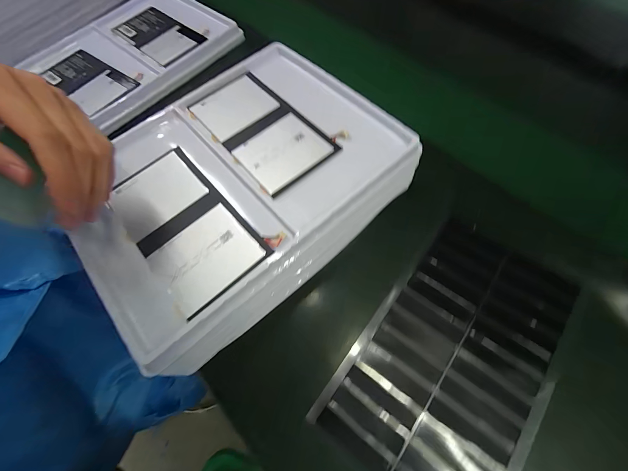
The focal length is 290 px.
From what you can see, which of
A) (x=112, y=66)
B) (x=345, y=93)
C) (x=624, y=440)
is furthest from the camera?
(x=624, y=440)

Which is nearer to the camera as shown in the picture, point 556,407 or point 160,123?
point 160,123

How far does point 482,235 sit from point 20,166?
40.3cm

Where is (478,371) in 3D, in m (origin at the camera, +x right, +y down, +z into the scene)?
(0.241, 0.198, 0.418)

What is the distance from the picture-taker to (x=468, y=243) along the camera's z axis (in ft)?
1.055

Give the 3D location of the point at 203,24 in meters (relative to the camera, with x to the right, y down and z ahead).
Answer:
(-0.198, -0.378, 0.512)

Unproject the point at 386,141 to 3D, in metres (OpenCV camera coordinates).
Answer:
(0.075, -0.098, 0.298)

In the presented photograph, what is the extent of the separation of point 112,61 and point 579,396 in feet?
4.482

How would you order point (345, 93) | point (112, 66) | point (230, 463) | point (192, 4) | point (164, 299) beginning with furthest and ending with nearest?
1. point (192, 4)
2. point (112, 66)
3. point (230, 463)
4. point (345, 93)
5. point (164, 299)

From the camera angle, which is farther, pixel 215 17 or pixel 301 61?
pixel 215 17

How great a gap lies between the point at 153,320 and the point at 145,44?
492mm

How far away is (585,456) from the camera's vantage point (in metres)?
0.732

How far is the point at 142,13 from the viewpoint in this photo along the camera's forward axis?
1.737 ft

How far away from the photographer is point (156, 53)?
0.483 metres

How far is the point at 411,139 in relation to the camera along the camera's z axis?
0.289 metres

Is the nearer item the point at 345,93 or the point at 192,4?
the point at 345,93

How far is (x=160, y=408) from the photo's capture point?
38.8 centimetres

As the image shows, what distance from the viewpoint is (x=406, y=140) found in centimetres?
29.0

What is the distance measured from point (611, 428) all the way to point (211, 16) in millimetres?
1334

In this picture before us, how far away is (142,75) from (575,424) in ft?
4.247

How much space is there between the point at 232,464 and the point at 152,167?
1.251 ft

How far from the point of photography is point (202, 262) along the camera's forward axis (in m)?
0.256

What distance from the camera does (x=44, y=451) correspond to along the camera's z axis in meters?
0.200
